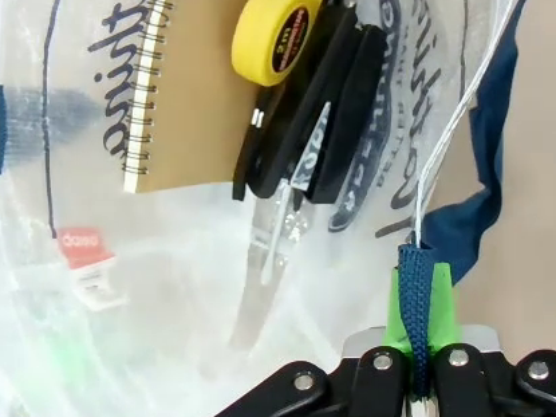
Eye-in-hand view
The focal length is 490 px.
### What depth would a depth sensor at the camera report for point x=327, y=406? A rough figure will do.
10 cm

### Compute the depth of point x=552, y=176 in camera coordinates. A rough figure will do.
31 cm

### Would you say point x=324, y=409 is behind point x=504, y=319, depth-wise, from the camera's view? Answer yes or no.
No

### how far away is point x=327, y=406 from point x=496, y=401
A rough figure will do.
4 cm

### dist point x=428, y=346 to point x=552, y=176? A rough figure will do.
25 cm

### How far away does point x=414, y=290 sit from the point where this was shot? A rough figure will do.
12 cm

